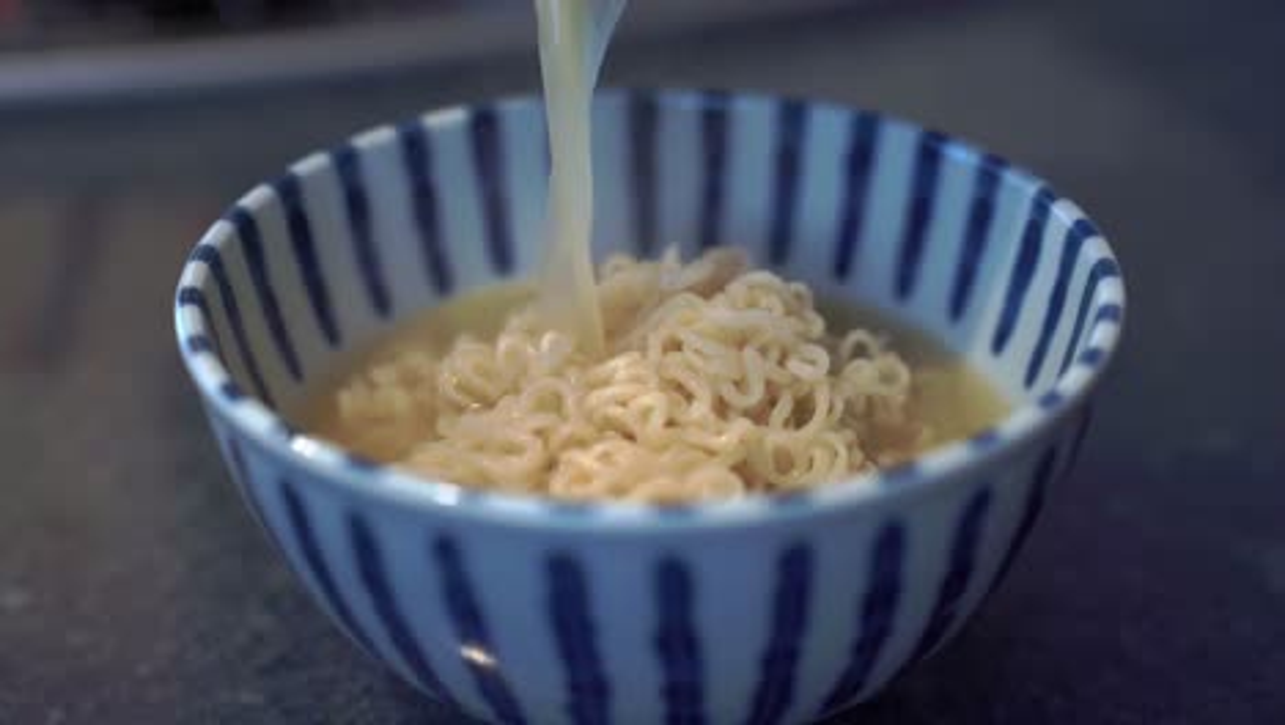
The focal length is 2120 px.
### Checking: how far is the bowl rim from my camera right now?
approx. 339mm

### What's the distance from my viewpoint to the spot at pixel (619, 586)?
approx. 346mm

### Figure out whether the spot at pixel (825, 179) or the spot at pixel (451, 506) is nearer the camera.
the spot at pixel (451, 506)

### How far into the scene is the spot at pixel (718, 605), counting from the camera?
approx. 350mm

